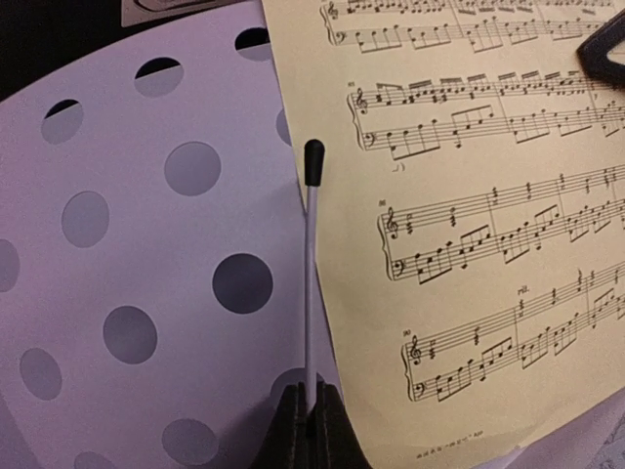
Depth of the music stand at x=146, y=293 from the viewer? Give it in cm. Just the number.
9.6

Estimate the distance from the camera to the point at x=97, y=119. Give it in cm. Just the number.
9.8

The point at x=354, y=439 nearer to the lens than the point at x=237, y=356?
Yes

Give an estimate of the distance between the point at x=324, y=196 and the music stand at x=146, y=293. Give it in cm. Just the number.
6.6

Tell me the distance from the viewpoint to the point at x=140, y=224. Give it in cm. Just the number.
9.7

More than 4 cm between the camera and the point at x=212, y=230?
Yes

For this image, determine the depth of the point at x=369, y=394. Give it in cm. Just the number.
10.1

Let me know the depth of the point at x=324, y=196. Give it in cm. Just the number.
10.8

